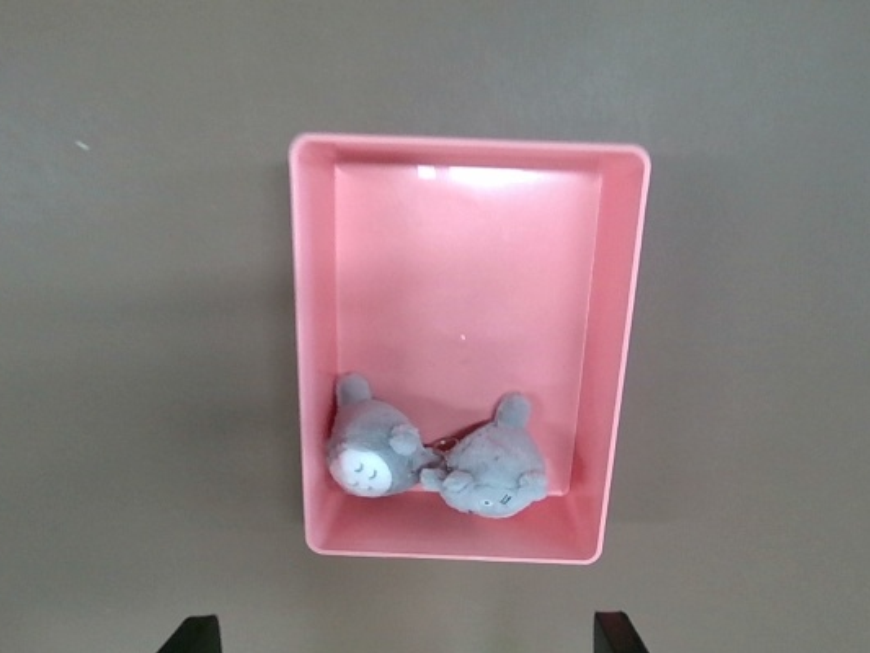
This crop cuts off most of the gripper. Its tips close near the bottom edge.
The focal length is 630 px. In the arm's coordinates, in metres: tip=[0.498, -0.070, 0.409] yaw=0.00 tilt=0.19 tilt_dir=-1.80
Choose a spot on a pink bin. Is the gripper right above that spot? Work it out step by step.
Pink bin: pixel (466, 268)
Where the gripper would land: (452, 321)
Offset right in the image ~ 0.012 m
Offset up in the image ~ 0.047 m
Image right, in the arm's axes = (cos(yaw), sin(yaw)) = (cos(0.00), sin(0.00)) = (1.000, 0.000)
Image up, in the arm's axes = (-sin(yaw), cos(yaw)) = (0.000, 1.000)
Move = offset right * image right + offset up * image up = 0.012 * (1.000, 0.000) + 0.047 * (0.000, 1.000) = (0.012, 0.047) m
New position = tip + move = (0.498, -0.070) + (0.012, 0.047) = (0.510, -0.023) m
Distance to move = sqrt(0.012**2 + 0.047**2) = 0.049 m
Lined up (within 0.02 m)? 0.049 >= 0.02, so no
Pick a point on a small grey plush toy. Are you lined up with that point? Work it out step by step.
Small grey plush toy: pixel (377, 456)
Where the gripper would land: (452, 321)
Offset right in the image ~ -0.060 m
Offset up in the image ~ -0.096 m
Image right, in the arm's axes = (cos(yaw), sin(yaw)) = (cos(0.00), sin(0.00)) = (1.000, 0.000)
Image up, in the arm's axes = (-sin(yaw), cos(yaw)) = (0.000, 1.000)
Move = offset right * image right + offset up * image up = -0.060 * (1.000, 0.000) + (-0.096) * (0.000, 1.000) = (-0.060, -0.096) m
New position = tip + move = (0.498, -0.070) + (-0.060, -0.096) = (0.438, -0.166) m
Distance to move = sqrt((-0.060)**2 + (-0.096)**2) = 0.113 m
Lined up (within 0.02 m)? 0.113 >= 0.02, so no
